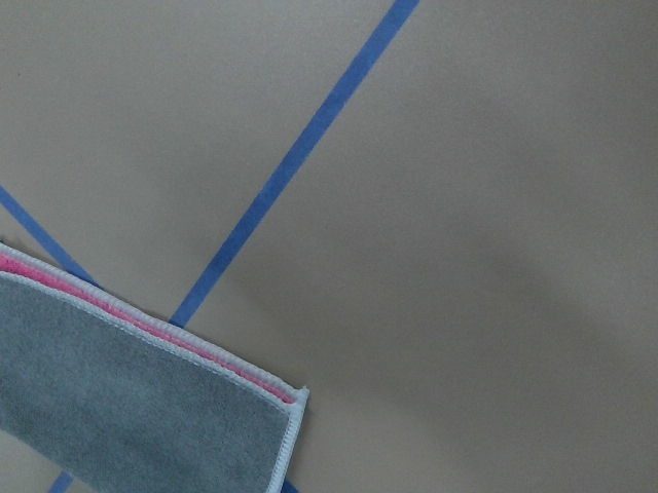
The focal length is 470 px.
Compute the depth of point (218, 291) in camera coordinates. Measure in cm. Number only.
27.4
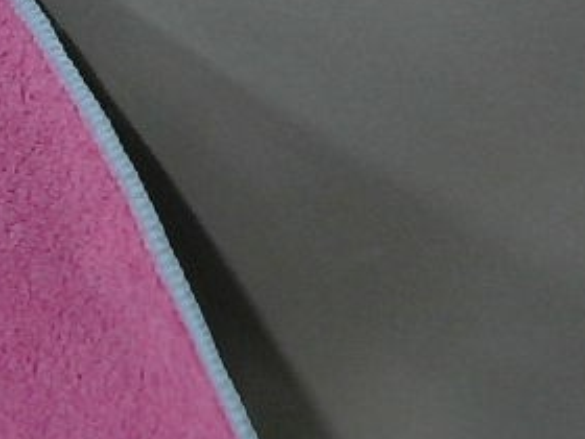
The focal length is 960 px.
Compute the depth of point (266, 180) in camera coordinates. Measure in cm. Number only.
22.5
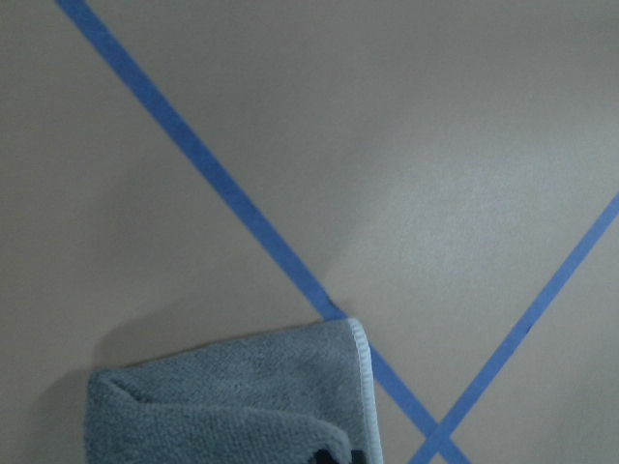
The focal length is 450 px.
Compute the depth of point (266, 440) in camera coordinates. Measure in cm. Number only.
17.4
